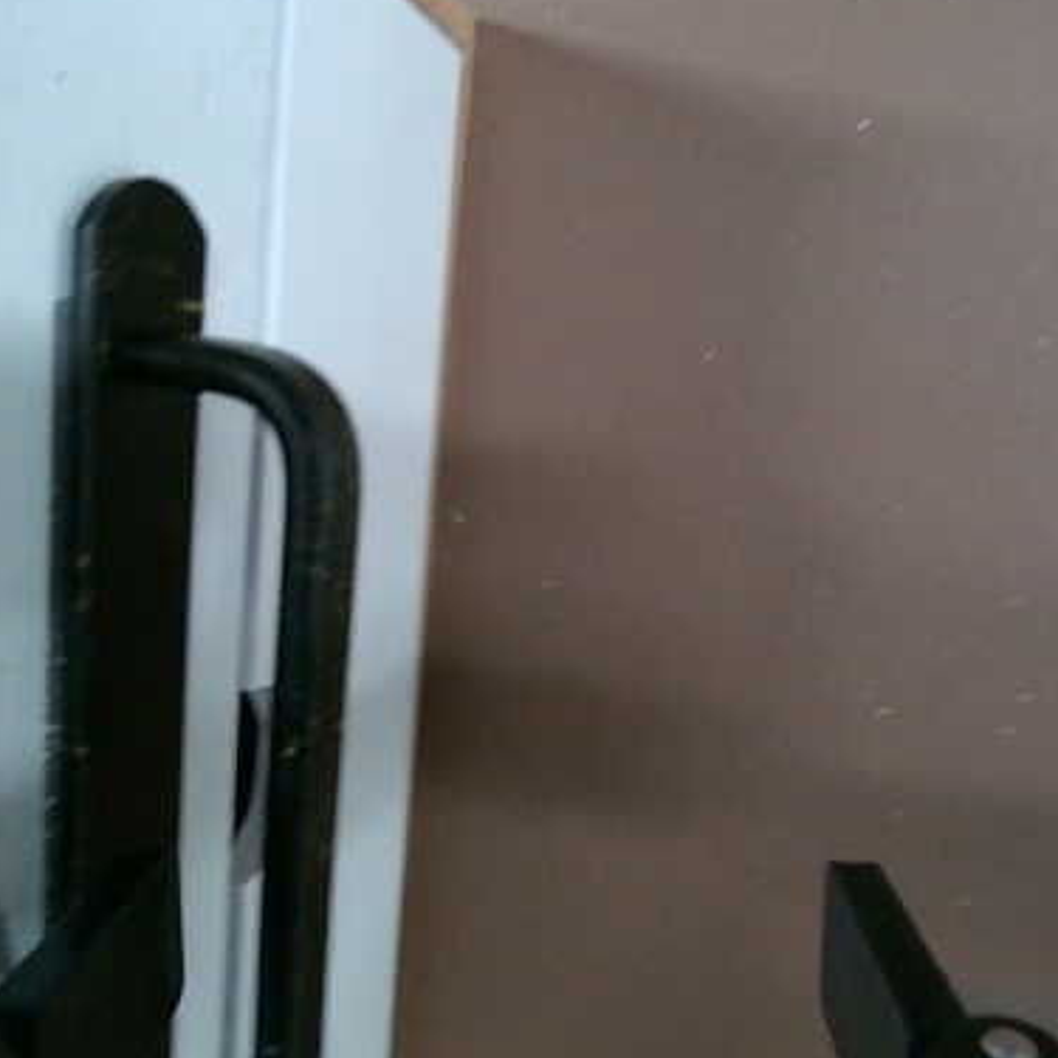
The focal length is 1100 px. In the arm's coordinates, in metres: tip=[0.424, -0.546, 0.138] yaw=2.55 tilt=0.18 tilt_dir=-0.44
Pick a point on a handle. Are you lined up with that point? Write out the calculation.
Handle: at (297, 754)
Where the gripper would land: (631, 668)
Offset right in the picture ~ -0.020 m
Offset up in the picture ~ 0.033 m (measured in the arm's xy plane; from this camera angle, the point appears below the landing spot)
Picture right, in the arm's axes = (cos(yaw), sin(yaw)) = (cos(2.55), sin(2.55)) = (-0.830, 0.558)
Picture up, in the arm's axes = (-sin(yaw), cos(yaw)) = (-0.558, -0.830)
Move = offset right * picture right + offset up * picture up = -0.020 * (-0.830, 0.558) + 0.033 * (-0.558, -0.830) = (-0.002, -0.039) m
Goal = tip + move = (0.424, -0.546) + (-0.002, -0.039) = (0.422, -0.585) m
Length of the move = sqrt((-0.002)**2 + (-0.039)**2) = 0.039 m
Lined up (within 0.02 m)? 0.039 >= 0.02, so no
